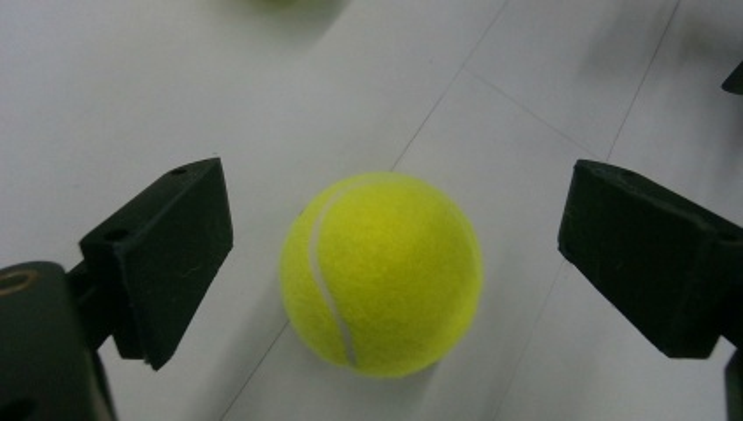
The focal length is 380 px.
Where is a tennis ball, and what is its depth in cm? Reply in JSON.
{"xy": [382, 274], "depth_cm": 10.0}
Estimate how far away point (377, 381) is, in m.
0.151
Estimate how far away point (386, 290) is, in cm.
10.0
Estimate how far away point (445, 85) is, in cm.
19.9
